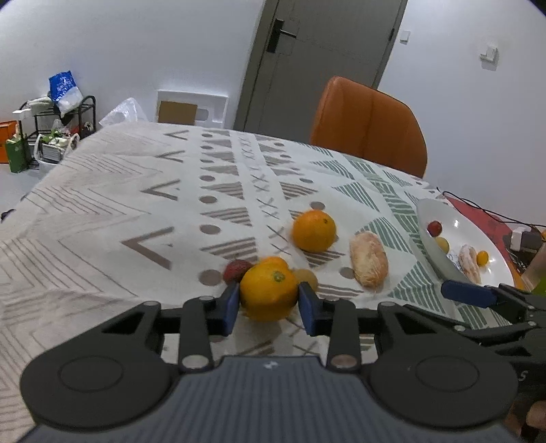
What's the camera's distance to point x=387, y=243? approx. 27.6 cm
How much distance lies between point x=191, y=95 and point x=419, y=138, point to point? approx. 127.7 cm
Camera distance of point x=419, y=138? approx. 72.5 cm
Guess how far point x=186, y=18 is from the lens. approx. 103.8 cm
Relative to the camera, is point x=285, y=204 farther off than point x=128, y=39? Write 1 for yes and 0 for no. 0
